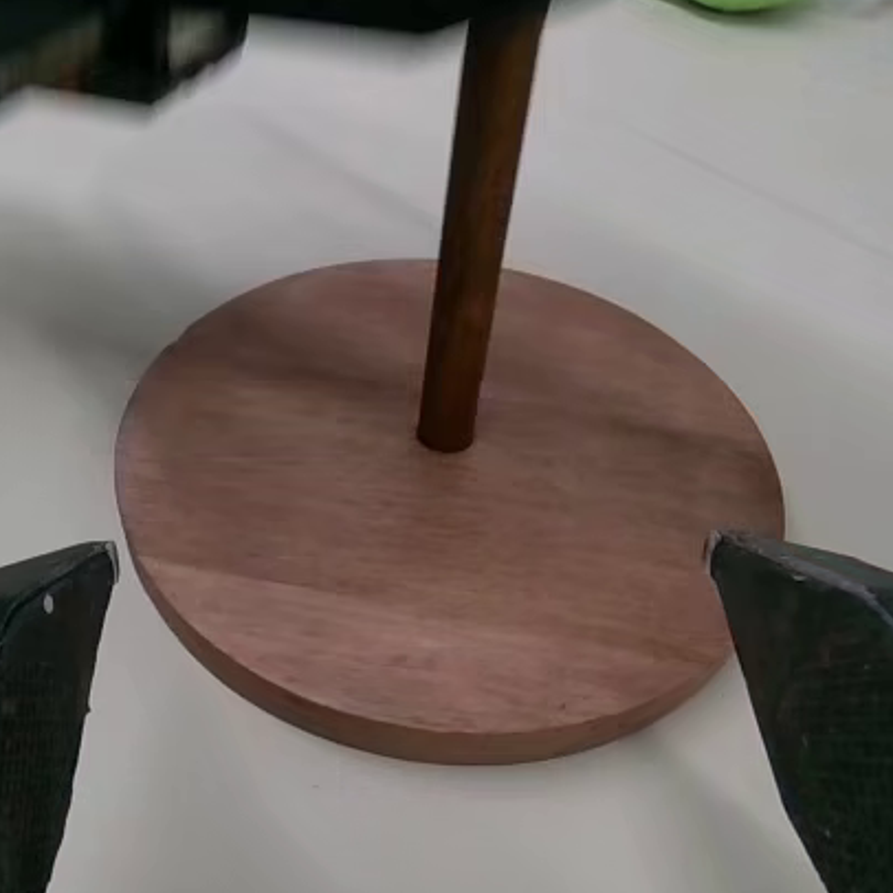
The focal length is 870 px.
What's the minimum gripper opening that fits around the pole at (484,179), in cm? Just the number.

1.1

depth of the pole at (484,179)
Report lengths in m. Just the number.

0.146

